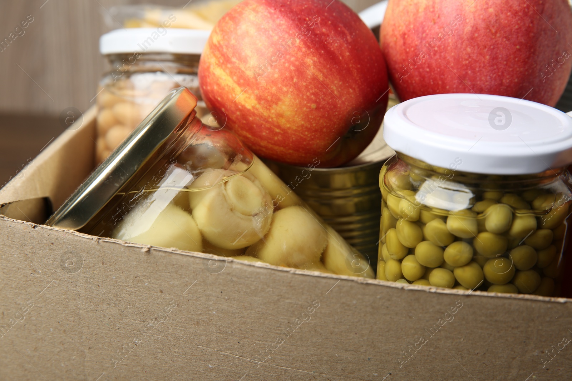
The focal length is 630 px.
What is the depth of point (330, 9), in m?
0.299
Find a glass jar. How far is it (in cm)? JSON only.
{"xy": [202, 197], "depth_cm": 25.4}
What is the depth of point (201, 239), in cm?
25.5
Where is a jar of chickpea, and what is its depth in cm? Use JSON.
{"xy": [144, 78], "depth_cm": 36.0}
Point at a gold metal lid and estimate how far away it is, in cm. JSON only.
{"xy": [128, 159], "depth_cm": 24.6}
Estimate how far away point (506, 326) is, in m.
0.223
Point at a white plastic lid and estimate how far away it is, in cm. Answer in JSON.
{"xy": [154, 40], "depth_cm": 33.9}
